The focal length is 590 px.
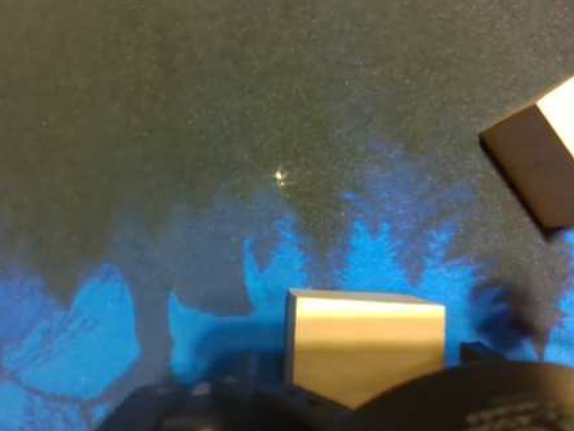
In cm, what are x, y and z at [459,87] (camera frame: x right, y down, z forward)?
(7.2, -5.4, 25.4)

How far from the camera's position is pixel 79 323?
24.1 centimetres

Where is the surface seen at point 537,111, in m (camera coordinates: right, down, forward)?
(0.084, -0.035, 0.206)

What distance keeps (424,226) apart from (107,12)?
0.528 ft

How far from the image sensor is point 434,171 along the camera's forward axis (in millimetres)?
252

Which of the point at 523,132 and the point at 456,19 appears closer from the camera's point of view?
the point at 523,132

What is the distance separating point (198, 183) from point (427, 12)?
0.394ft

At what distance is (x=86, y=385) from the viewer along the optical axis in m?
0.24

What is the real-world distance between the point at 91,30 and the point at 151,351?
0.14 metres

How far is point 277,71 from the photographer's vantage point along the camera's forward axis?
0.25 meters

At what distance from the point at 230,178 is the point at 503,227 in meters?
0.12

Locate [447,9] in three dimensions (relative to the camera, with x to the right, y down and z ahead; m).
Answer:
(0.067, -0.087, 0.255)

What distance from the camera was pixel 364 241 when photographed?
9.78 inches

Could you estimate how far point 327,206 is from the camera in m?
0.25

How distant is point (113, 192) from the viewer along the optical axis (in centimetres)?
24.4

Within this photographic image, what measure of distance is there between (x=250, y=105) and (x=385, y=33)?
6.5cm

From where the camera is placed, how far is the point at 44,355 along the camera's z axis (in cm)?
23.9

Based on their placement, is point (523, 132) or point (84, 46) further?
point (84, 46)

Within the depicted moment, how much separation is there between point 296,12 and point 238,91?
41 millimetres

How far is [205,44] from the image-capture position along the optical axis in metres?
0.25

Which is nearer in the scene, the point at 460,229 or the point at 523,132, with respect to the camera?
the point at 523,132
